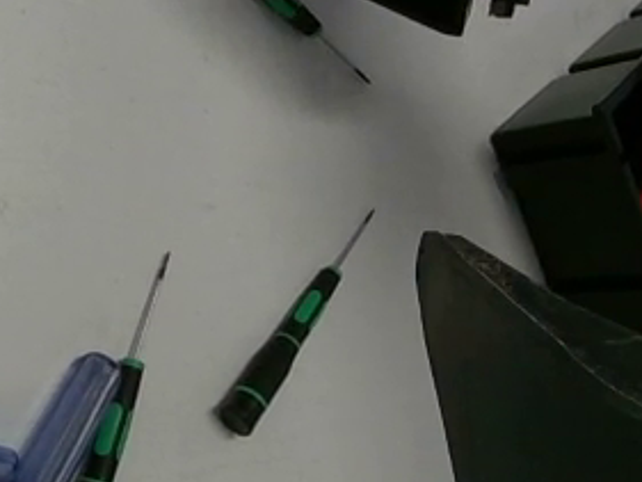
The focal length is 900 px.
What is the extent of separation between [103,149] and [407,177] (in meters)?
0.202

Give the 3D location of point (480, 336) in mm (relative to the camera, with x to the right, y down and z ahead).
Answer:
(20, 12, 123)

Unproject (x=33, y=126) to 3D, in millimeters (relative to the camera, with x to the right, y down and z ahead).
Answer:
(-115, -45, 345)

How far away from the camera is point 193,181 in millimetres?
403

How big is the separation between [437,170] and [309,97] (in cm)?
10.9

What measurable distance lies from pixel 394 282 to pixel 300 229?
0.247 ft

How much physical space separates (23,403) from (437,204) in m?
0.279

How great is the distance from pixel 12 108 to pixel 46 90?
1.8 centimetres

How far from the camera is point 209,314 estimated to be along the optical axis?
405mm

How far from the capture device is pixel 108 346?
0.366 meters

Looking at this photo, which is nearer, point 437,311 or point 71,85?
point 437,311

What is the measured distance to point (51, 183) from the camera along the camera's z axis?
1.150 feet

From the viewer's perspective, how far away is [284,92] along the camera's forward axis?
0.449 meters

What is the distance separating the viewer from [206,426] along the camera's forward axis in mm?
400

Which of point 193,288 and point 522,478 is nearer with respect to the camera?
point 522,478

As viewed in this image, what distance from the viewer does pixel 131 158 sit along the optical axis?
0.379 metres

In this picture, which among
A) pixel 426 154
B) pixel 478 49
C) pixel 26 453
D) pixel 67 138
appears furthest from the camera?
pixel 478 49

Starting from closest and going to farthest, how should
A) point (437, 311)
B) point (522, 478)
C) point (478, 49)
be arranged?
point (522, 478) → point (437, 311) → point (478, 49)

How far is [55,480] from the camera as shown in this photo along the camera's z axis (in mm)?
331

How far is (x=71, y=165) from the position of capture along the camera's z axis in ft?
1.172

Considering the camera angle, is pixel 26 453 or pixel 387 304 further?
pixel 387 304

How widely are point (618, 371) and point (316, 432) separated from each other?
0.367m

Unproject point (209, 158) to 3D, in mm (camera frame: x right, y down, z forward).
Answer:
(-52, -38, 411)
